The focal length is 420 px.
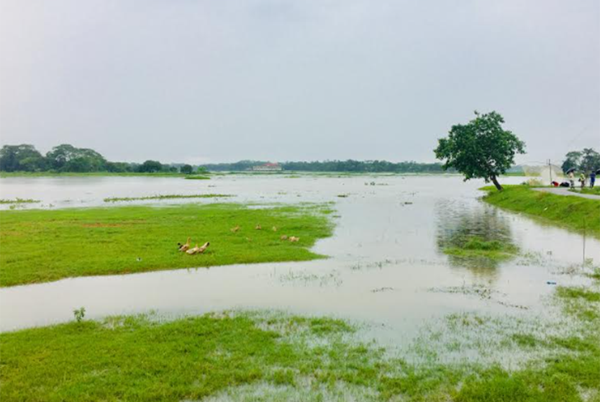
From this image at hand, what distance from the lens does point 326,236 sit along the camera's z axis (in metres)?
25.0

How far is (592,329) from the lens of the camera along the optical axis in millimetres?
9938

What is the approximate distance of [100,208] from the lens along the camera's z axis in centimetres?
4047

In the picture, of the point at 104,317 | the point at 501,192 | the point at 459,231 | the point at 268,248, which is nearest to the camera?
the point at 104,317

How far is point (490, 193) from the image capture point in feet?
183

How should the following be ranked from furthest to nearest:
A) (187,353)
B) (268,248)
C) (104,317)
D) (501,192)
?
(501,192), (268,248), (104,317), (187,353)

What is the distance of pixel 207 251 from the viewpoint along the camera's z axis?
1942 centimetres

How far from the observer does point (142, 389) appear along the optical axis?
23.7 feet

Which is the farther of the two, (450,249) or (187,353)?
(450,249)

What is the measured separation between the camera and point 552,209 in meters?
33.1

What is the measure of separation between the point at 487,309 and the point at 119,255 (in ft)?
48.7

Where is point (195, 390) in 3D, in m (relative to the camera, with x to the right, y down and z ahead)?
(-1.78, 3.25, 7.26)

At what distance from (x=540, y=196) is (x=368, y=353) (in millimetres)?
36398

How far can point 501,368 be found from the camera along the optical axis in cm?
810

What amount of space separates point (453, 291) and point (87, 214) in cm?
2953

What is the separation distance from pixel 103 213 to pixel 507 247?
99.2ft

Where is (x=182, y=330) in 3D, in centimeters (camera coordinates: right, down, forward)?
(-278, 307, 999)

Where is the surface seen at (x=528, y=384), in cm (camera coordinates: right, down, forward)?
(400, 322, 743)

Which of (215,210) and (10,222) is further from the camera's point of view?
(215,210)

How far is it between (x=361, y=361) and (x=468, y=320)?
3853mm

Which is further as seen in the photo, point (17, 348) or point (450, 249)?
point (450, 249)

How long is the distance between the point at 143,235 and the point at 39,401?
1766 cm

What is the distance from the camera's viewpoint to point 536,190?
43562 mm
